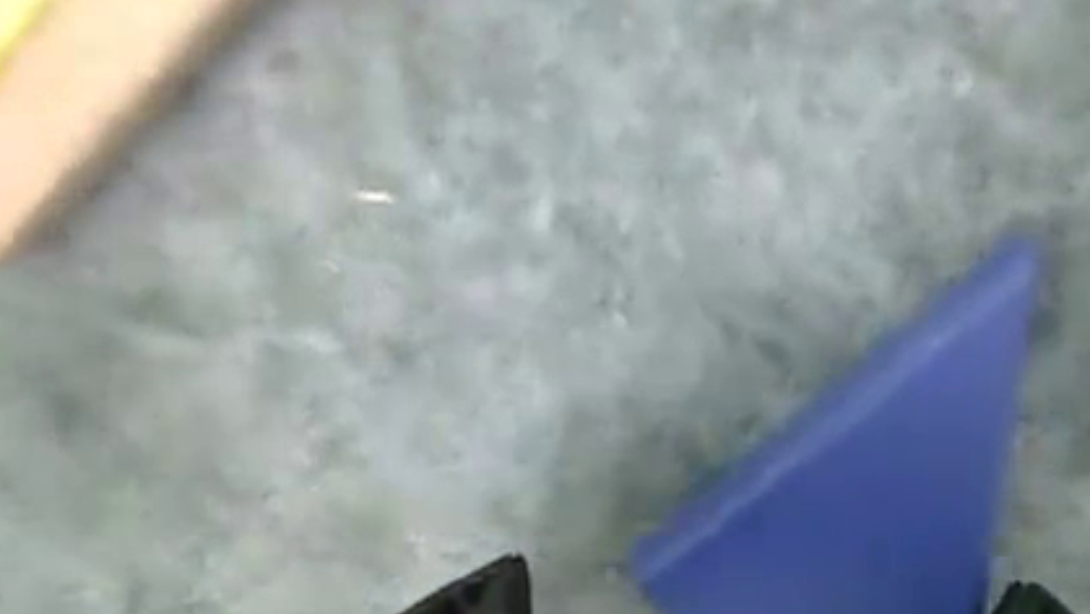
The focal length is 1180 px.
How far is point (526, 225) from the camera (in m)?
0.127
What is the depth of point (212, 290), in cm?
13.0
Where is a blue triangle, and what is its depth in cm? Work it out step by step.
Position in the image: (823, 573)
Endpoints: (689, 502), (989, 553)
Apparent size = √((989 − 689)² + (553 − 502)²) = 304 px
True size ≈ 3.2 cm
Distance = focal length × true size / apparent size = 1180 × 3.2 / 304 = 12.4 cm
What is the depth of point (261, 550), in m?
0.139
